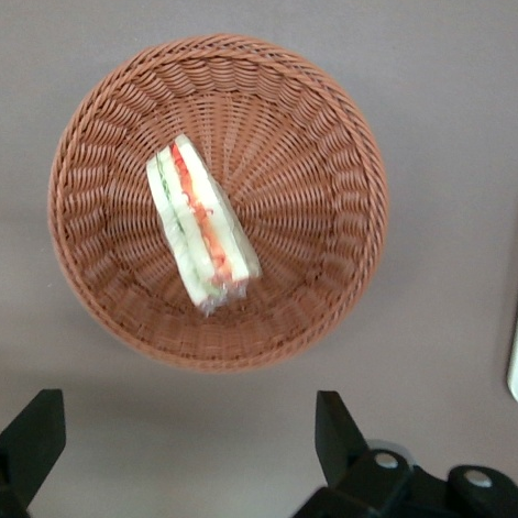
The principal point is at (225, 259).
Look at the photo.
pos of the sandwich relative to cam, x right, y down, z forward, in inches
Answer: (-0.7, -1.0, 12.8)
